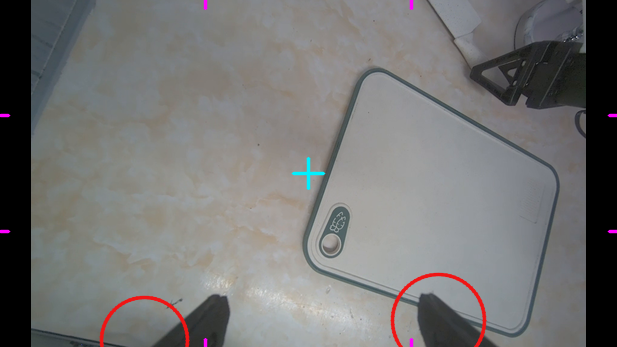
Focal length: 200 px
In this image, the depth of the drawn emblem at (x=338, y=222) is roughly 0.266 m.
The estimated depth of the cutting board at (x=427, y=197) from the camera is 0.295 m.
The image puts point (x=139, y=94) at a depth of 0.234 m.
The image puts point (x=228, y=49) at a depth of 0.257 m.
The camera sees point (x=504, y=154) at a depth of 0.331 m.
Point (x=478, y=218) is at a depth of 0.311 m.
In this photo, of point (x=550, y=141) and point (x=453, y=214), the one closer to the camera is point (x=453, y=214).
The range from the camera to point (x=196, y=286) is 0.231 m.
